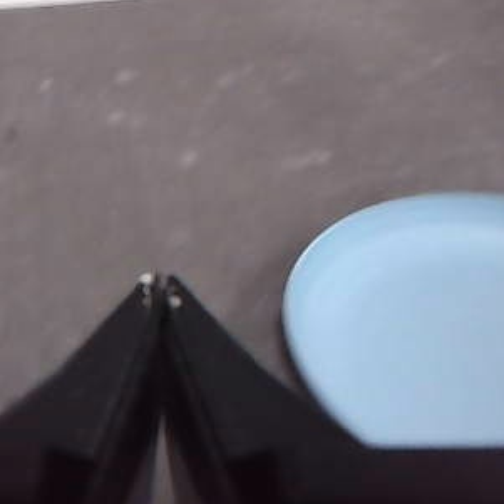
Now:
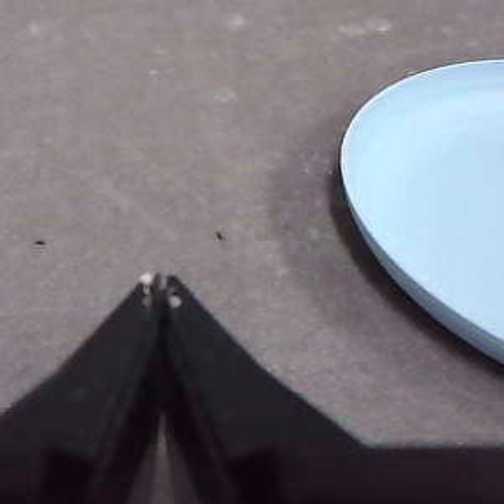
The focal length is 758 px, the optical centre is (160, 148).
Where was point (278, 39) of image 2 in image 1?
[227, 174]
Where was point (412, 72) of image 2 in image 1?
[350, 203]
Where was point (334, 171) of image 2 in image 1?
[281, 312]
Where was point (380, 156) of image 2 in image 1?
[322, 296]
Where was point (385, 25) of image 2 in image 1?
[325, 156]
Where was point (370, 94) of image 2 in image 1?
[316, 231]
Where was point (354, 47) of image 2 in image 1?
[296, 180]
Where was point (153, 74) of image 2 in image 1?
[112, 217]
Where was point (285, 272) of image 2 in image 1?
hidden
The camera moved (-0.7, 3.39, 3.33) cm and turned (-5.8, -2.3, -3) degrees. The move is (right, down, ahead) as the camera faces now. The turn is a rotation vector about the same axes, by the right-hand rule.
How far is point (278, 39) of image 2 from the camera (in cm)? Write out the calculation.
Same point in image 1: (227, 174)
Lens distortion: small
Corrected for the turn = (227, 174) rotated by (5.8, 2.3, 3) degrees = (258, 101)
Shift in y = 101 − 39 = 62 px
Pixels from centre = 101 − 148 = -47 px
Depth = (focal length × move down − pixels from centre × move ahead) / shift = (758 × 3.39 − (-47) × 3.33) / 62 = (2569.62 − (-156.51)) / 62 = 2726.13 / 62 = 44.0 cm
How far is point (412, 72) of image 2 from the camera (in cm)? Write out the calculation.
Same point in image 1: (350, 203)
Lens distortion: small
Corrected for the turn = (350, 203) rotated by (5.8, 2.3, 3) degrees = (381, 137)
Shift in y = 137 − 72 = 65 px
Pixels from centre = 137 − 148 = -11 px
Depth = (focal length × move down − pixels from centre × move ahead) / shift = (758 × 3.39 − (-11) × 3.33) / 65 = (2569.62 − (-36.63)) / 65 = 2606.25 / 65 = 40.1 cm
